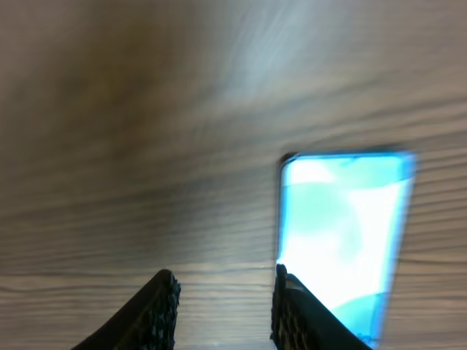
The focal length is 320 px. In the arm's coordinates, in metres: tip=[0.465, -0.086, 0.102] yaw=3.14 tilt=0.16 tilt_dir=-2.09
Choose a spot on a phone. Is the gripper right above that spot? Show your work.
Phone: at (346, 189)
Spot straight below the gripper: (214, 177)
Offset right in the picture ≈ 0.082 m
Offset up in the picture ≈ -0.006 m
Picture right, in the arm's axes = (cos(yaw), sin(yaw)) = (cos(3.14), sin(3.14)) = (-1.000, 0.002)
Picture up, in the arm's axes = (-sin(yaw), cos(yaw)) = (-0.002, -1.000)
Move = offset right * picture right + offset up * picture up = 0.082 * (-1.000, 0.002) + (-0.006) * (-0.002, -1.000) = (-0.082, 0.006) m
New position = tip + move = (0.465, -0.086) + (-0.082, 0.006) = (0.383, -0.080) m
Distance to move = sqrt((-0.082)^2 + 0.006^2) = 0.082 m
Lined up (within 0.02 m)? 0.082 >= 0.02, so no
